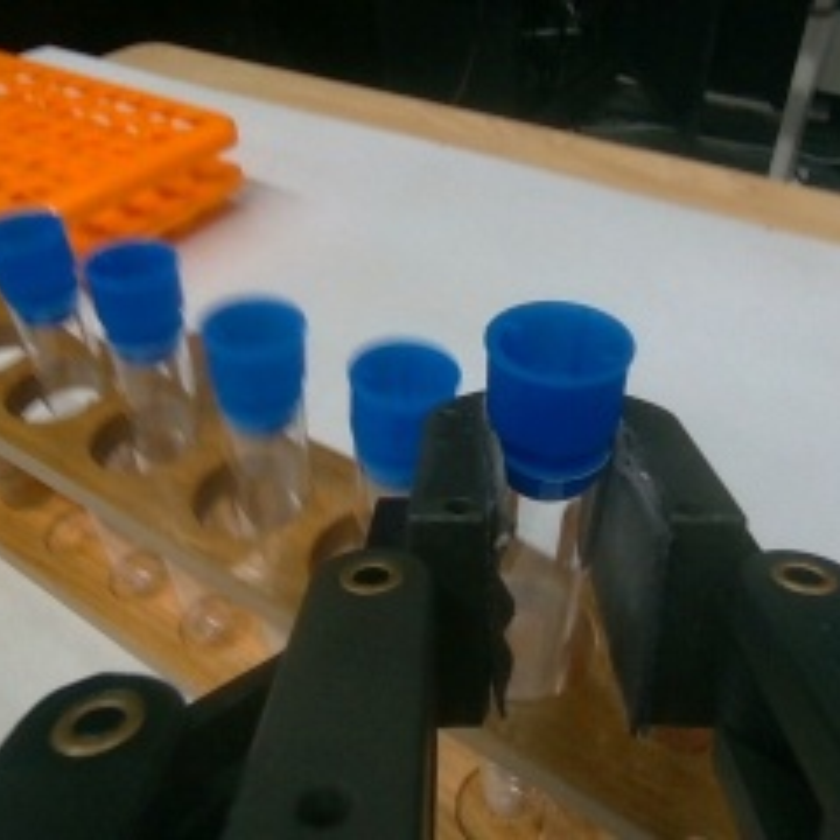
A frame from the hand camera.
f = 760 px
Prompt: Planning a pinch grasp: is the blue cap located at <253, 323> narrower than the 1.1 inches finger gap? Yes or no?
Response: Yes

